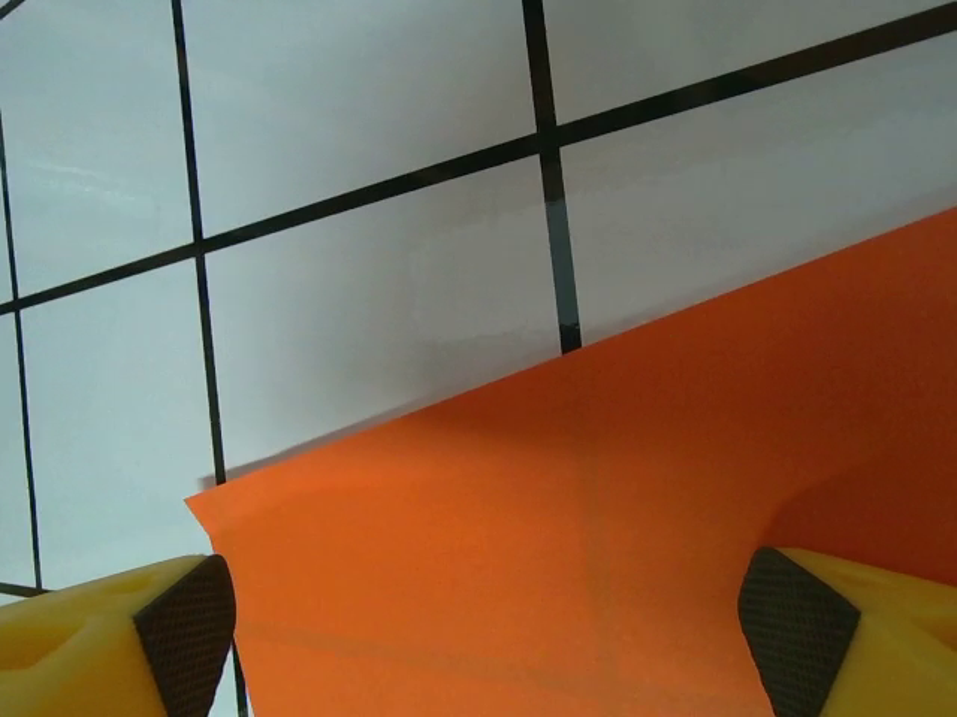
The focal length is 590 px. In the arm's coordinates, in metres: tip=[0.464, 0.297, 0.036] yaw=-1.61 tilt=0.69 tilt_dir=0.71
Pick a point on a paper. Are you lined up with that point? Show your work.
Paper: pixel (597, 553)
Spot straight below the gripper: (543, 550)
Offset right in the image: about 0.010 m
Offset up in the image: about 0.001 m
Image right, in the arm's axes = (cos(yaw), sin(yaw)) = (cos(-1.61), sin(-1.61)) = (-0.039, -0.999)
Image up, in the arm's axes = (-sin(yaw), cos(yaw)) = (0.999, -0.039)
Move = offset right * image right + offset up * image up = 0.010 * (-0.039, -0.999) + 0.001 * (0.999, -0.039) = (0.001, -0.010) m
New position = tip + move = (0.464, 0.297) + (0.001, -0.010) = (0.465, 0.287) m
Distance to move = sqrt(0.001^2 + (-0.010)^2) = 0.010 m
Lined up (within 0.02 m)? 0.010 < 0.02, so yes
